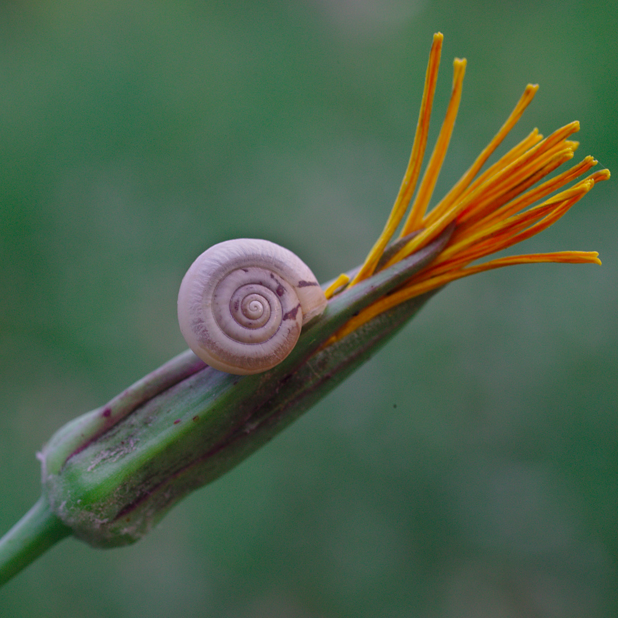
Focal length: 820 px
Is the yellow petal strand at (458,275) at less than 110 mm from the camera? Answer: Yes.
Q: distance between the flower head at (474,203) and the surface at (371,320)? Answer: 9 mm.
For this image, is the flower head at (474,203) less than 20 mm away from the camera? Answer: No.
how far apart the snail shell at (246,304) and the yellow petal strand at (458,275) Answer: 13 mm.
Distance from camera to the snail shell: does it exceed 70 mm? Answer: No.
